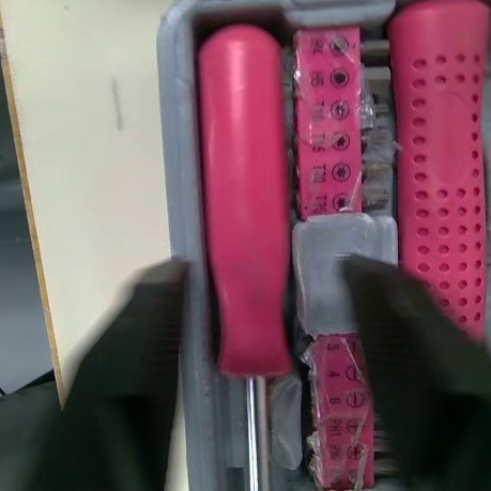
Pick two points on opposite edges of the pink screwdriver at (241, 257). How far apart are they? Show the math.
Actual size ≈ 2.1 cm
Endpoints: (208, 259), (287, 256)
Size in pixels = √((287 − 208)² + (259 − 256)²) = 79 px
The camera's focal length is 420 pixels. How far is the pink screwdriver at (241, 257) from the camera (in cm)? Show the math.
Distance = focal length × actual size ÷ size in pixels = 420 × 2.1 ÷ 79 = 11.2 cm
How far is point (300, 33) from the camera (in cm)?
10.2
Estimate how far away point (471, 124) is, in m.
0.102
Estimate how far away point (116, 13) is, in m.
0.120
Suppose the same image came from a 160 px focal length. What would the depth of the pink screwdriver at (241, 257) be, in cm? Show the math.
Distance = focal length × actual size ÷ size in pixels = 160 × 2.1 ÷ 79 = 4.3 cm
